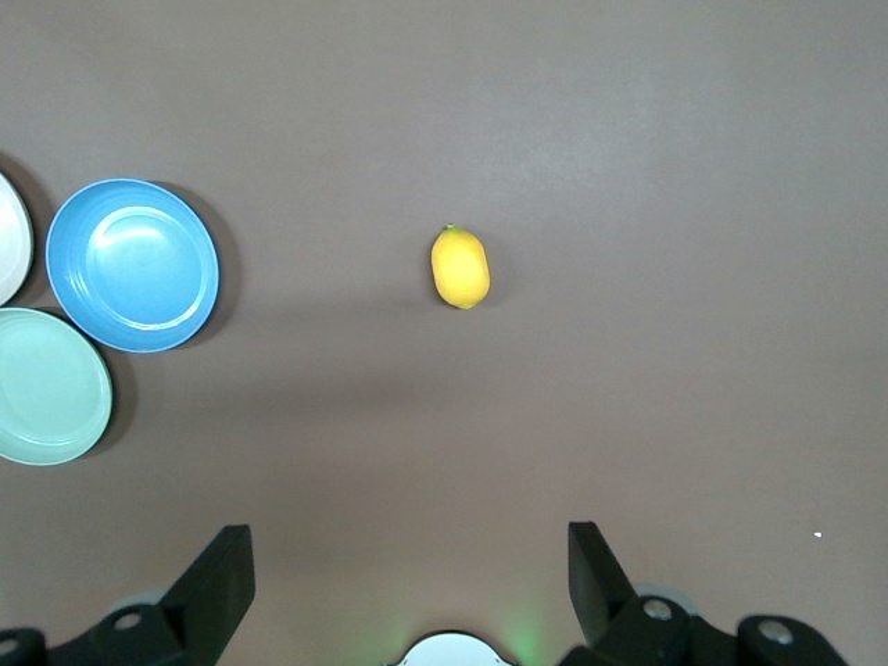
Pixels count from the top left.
[request] If a crop mistakenly cut the blue plate at (x=131, y=253) out of the photo, which half was kept, right or left?
(a) left (b) right
[reply] (b)
[request] Shooting from very close at one fixed distance, which of the blue plate at (x=131, y=253) or the lemon would need fewer photos stitched together to cover all of it?
(a) the lemon (b) the blue plate
[reply] (a)
[request] Two boxes are each made to snugly fit one item, the blue plate at (x=131, y=253) or the lemon. Which box is made for the lemon, the bigger box or the smaller box?
(a) the smaller box (b) the bigger box
[reply] (a)
